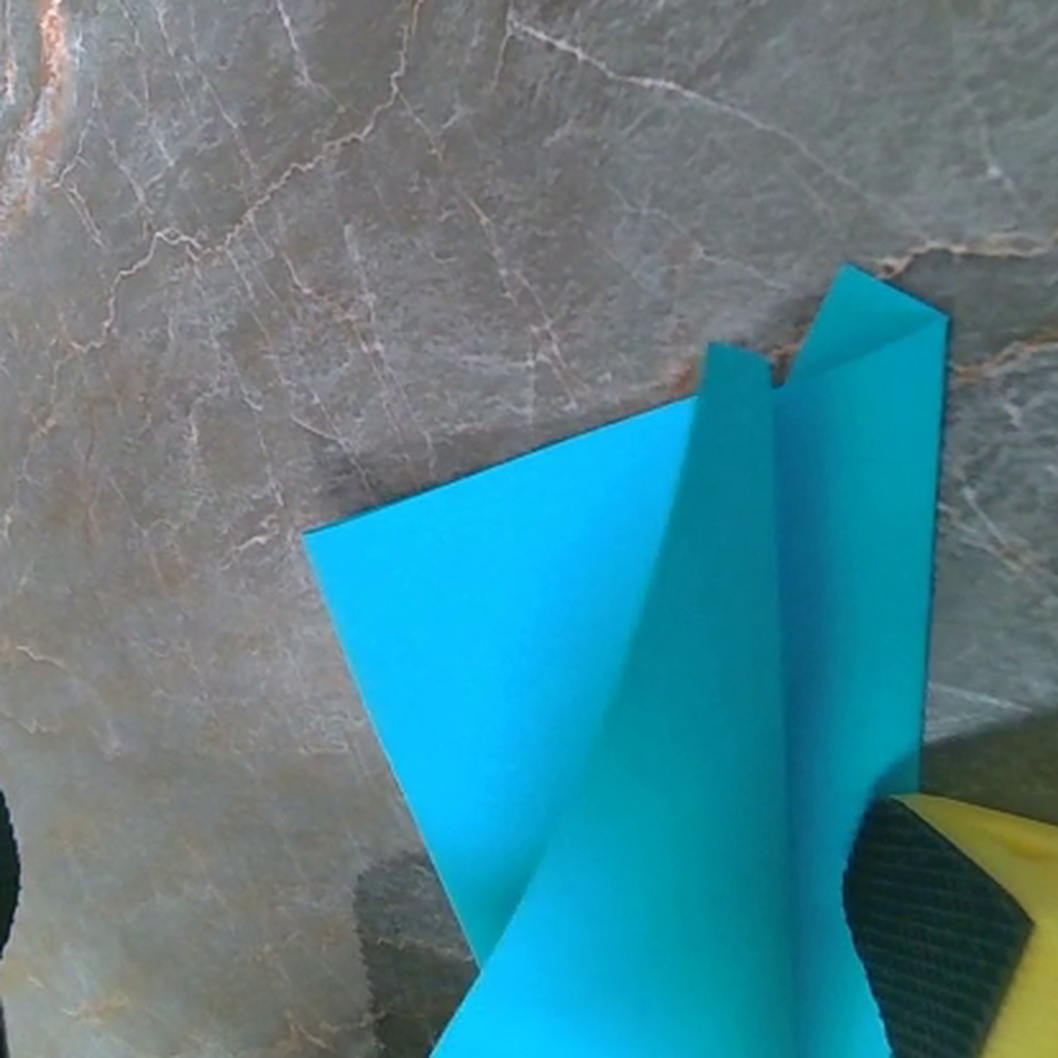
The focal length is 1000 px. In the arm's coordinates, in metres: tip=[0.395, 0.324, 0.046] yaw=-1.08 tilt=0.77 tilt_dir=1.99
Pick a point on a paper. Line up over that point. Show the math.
Paper: at (681, 696)
Going straight down, the gripper lands at: (594, 714)
Offset right in the picture: about 0.016 m
Offset up in the picture: about 0.017 m
Picture right, in the arm's axes = (cos(yaw), sin(yaw)) = (cos(-1.08), sin(-1.08)) = (0.471, -0.882)
Picture up, in the arm's axes = (-sin(yaw), cos(yaw)) = (0.882, 0.471)
Move = offset right * picture right + offset up * picture up = 0.016 * (0.471, -0.882) + 0.017 * (0.882, 0.471) = (0.023, -0.006) m
Goal = tip + move = (0.395, 0.324) + (0.023, -0.006) = (0.418, 0.318) m
Distance to move = sqrt(0.023^2 + (-0.006)^2) = 0.024 m
Already lined up (within 0.02 m)? 0.024 >= 0.02, so no
